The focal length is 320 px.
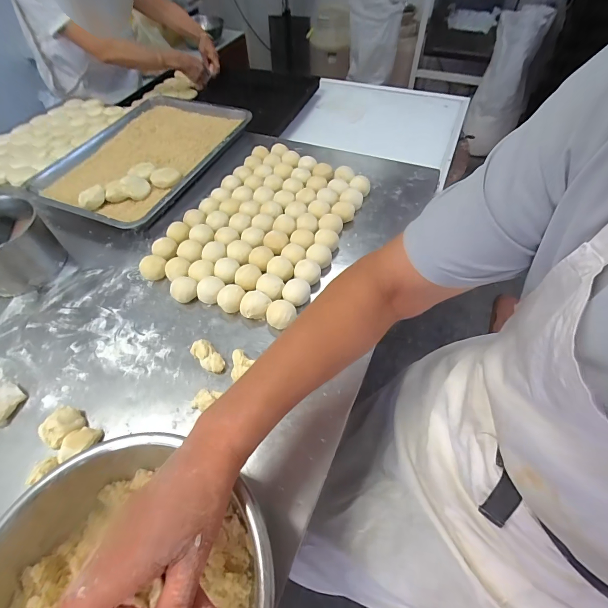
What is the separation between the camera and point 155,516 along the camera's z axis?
230mm

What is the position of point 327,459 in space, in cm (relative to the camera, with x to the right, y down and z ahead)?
(2.9, 19.6, 40.9)

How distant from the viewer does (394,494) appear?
1.594 ft

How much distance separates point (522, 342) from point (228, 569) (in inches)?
14.10

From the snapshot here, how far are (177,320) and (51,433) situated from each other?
0.213 meters

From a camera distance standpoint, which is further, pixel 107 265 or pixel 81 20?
pixel 81 20

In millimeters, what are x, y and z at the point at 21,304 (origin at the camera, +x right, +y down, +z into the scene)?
(-487, 0, 558)

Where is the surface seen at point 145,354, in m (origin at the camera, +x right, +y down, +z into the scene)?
(-0.242, 0.078, 0.496)

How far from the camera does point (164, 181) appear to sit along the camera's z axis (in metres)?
0.711

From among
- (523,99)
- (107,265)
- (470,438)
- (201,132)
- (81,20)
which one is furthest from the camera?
(523,99)

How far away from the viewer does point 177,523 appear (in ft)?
0.760

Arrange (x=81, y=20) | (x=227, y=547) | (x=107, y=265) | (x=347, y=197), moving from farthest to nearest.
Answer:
(x=81, y=20), (x=347, y=197), (x=107, y=265), (x=227, y=547)

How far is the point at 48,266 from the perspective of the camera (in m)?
0.585

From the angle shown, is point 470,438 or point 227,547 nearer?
point 227,547

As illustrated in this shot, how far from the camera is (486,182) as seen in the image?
9.81 inches

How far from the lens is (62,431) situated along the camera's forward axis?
410 millimetres

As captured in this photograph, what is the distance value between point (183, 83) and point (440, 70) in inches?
71.65

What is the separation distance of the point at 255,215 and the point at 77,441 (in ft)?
1.517

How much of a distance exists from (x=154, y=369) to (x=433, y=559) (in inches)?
17.92

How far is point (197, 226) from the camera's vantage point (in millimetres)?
609

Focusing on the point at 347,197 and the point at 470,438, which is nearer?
the point at 470,438

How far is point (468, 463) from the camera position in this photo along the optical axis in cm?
40.0

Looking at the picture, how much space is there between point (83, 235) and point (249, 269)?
0.422 metres
